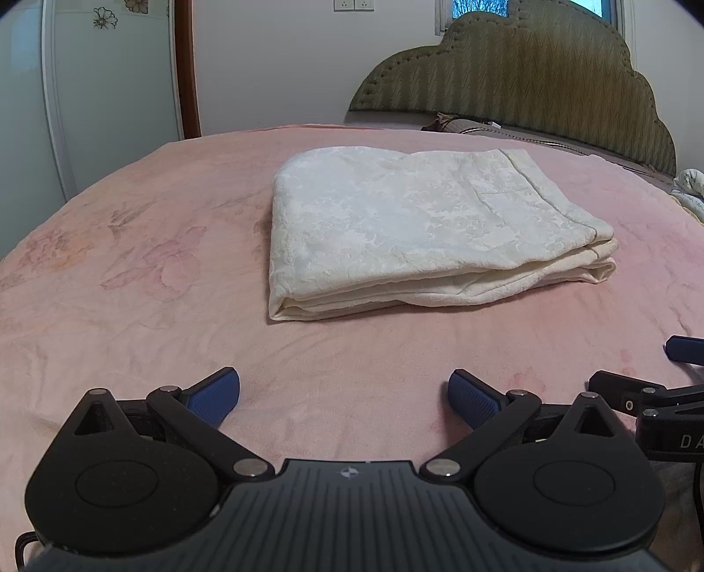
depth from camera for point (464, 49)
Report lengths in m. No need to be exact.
1.06
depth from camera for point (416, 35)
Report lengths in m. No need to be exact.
1.08
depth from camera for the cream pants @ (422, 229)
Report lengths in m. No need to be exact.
0.23
